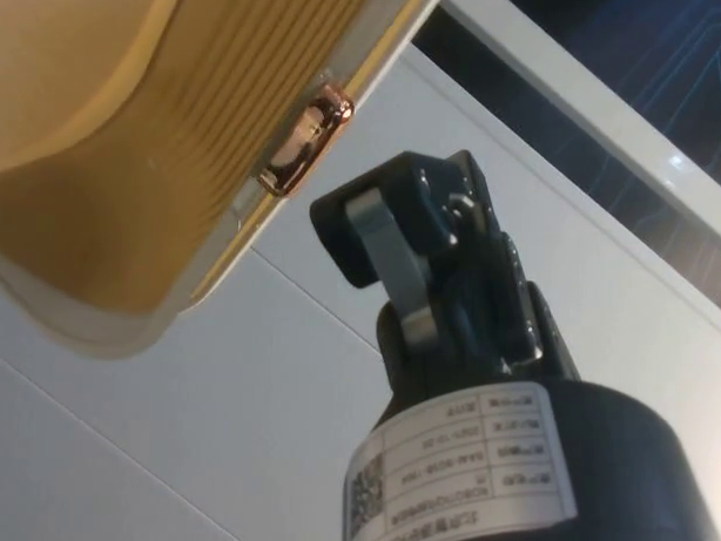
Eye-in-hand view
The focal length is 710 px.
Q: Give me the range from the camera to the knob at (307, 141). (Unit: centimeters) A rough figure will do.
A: Roughly 25 centimeters
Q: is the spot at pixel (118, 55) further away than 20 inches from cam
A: No
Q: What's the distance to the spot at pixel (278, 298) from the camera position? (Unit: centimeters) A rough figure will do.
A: Roughly 125 centimeters
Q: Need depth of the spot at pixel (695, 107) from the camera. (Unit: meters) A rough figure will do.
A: Roughly 1.96 meters
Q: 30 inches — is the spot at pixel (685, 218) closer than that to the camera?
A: No
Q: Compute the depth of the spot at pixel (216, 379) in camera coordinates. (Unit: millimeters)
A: Roughly 1260 millimeters
